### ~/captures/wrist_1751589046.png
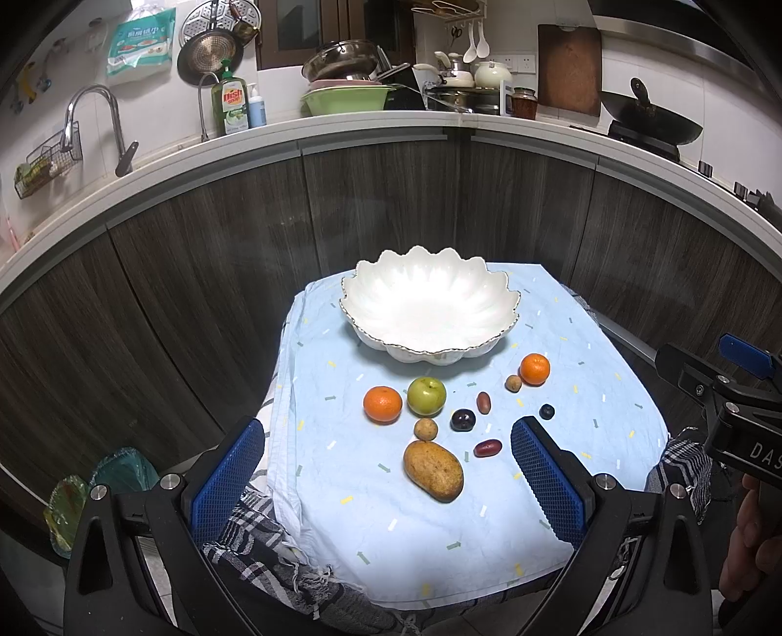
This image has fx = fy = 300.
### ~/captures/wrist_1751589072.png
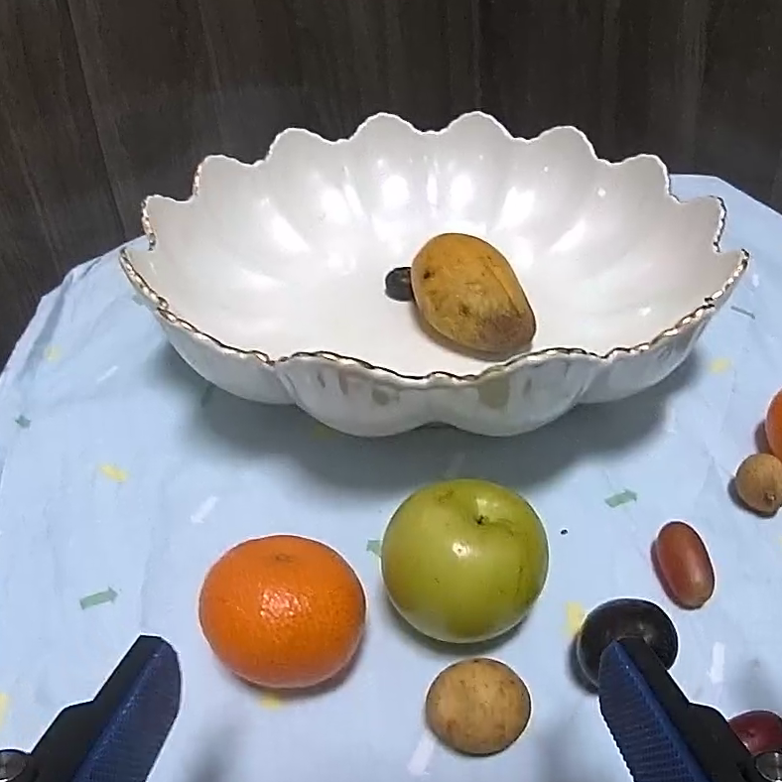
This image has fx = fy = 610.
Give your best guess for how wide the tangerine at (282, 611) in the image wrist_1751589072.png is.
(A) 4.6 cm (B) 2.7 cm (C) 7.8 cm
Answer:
A
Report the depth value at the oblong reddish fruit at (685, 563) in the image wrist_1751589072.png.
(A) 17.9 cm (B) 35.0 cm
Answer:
A
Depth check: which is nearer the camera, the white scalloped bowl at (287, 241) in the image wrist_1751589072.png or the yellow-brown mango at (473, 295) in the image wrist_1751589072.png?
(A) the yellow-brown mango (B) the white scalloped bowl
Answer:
A
